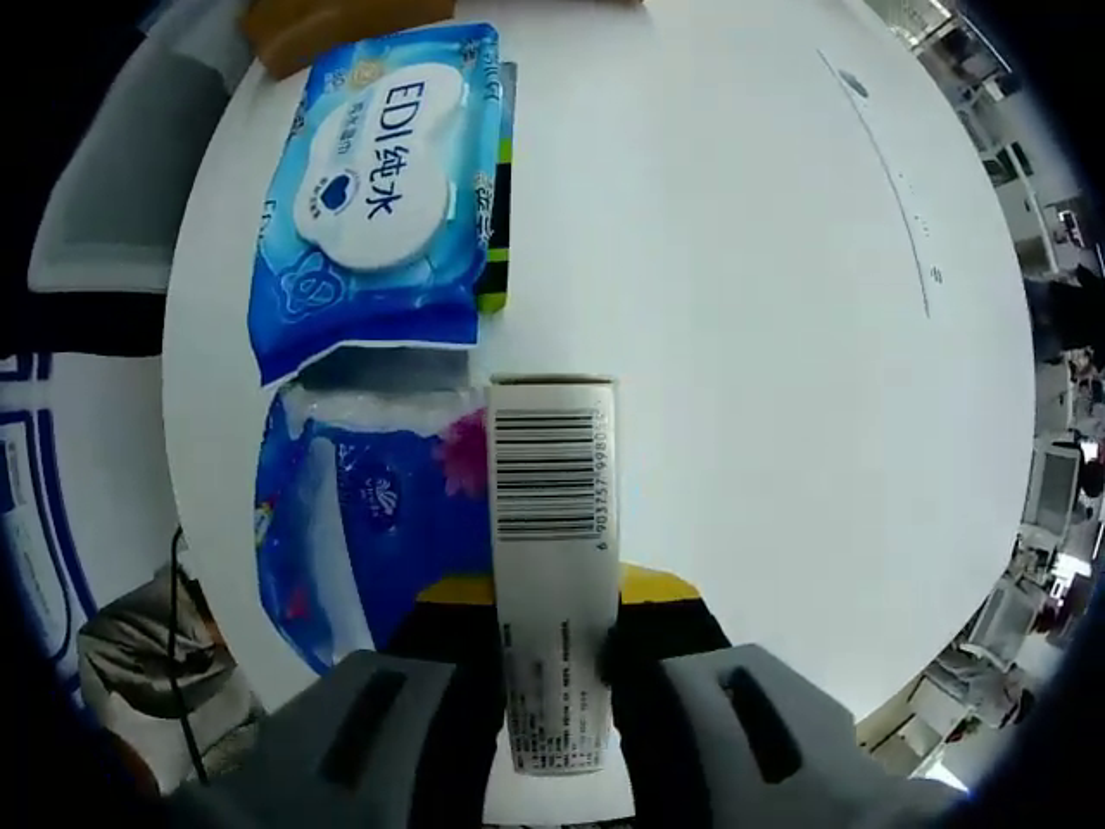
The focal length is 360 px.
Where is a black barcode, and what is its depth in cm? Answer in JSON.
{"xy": [546, 475], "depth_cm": 7.3}
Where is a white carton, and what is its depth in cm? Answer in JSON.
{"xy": [549, 423], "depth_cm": 7.3}
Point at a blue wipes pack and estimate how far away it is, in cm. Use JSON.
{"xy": [373, 237], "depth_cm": 11.1}
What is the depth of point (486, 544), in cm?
10.6
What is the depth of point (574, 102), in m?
0.143
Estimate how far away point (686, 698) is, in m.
0.044
